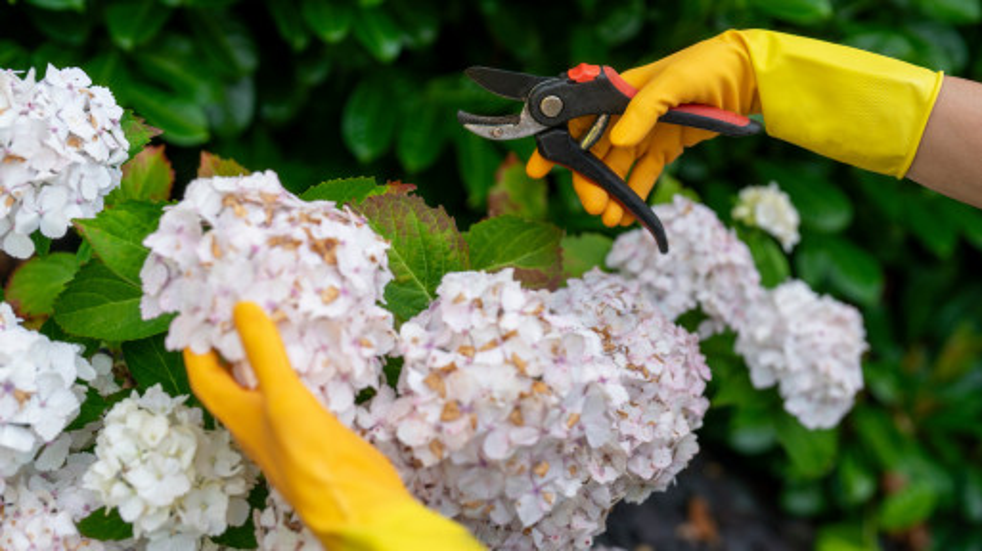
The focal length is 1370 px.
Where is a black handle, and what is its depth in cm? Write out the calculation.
Position in the image: (602, 176)
Edges: (540, 132), (667, 238)
Apparent size = sqrt((667 - 540)^2 + (238 - 132)^2) = 165 px
Actual size ≈ 11.3 cm
Depth = focal length * actual size / apparent size = 1370 * 11.3 / 165 = 93.8 cm
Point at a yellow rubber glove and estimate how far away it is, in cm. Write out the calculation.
Position in the image: (772, 88)
Edges: (535, 154), (940, 85)
Apparent size = sqrt((940 - 535)^2 + (154 - 85)^2) = 411 px
Actual size ≈ 29.6 cm
Depth = focal length * actual size / apparent size = 1370 * 29.6 / 411 = 98.7 cm
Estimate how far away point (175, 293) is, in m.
0.747
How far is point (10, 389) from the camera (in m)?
0.778
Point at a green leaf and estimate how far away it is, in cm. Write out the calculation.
Position in the image: (416, 249)
Edges: (401, 194), (427, 305)
Apparent size = sqrt((427 - 401)^2 + (305 - 194)^2) = 114 px
Actual size ≈ 7.2 cm
Depth = focal length * actual size / apparent size = 1370 * 7.2 / 114 = 86.5 cm
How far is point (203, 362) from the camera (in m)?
0.748
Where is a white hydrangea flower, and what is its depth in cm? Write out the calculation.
Position in the image: (274, 276)
Edges: (161, 220), (393, 345)
Apparent size = sqrt((393 - 161)^2 + (345 - 220)^2) = 264 px
Actual size ≈ 14.3 cm
Depth = focal length * actual size / apparent size = 1370 * 14.3 / 264 = 74.2 cm
